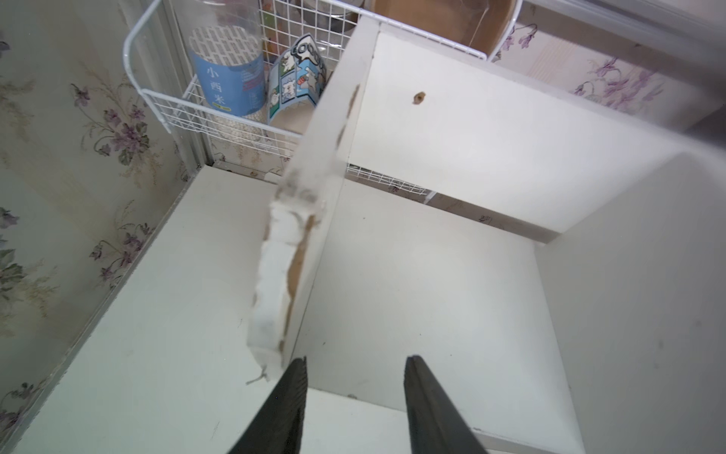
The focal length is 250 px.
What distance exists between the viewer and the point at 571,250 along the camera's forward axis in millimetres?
192

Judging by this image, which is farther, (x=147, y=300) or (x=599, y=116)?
(x=147, y=300)

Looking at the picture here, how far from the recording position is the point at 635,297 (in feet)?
0.489

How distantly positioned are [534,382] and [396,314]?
9.9 centimetres

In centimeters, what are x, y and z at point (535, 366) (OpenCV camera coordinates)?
(12.1, 9.1, 17.2)

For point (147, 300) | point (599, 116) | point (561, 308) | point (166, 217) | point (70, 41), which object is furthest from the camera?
point (166, 217)

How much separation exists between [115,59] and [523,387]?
0.541 m

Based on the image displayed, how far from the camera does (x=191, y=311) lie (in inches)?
14.36

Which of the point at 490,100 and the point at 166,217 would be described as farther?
the point at 166,217

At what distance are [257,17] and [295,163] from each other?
0.199m

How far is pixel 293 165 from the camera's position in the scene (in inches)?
2.70

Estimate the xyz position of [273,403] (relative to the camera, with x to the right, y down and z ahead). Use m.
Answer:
(-0.024, 0.047, 0.071)

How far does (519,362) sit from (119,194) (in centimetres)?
52.6

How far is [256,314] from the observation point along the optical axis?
0.071 metres

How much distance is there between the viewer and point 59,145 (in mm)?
289

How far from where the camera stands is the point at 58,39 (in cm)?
26.5

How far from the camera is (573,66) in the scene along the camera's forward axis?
350 mm
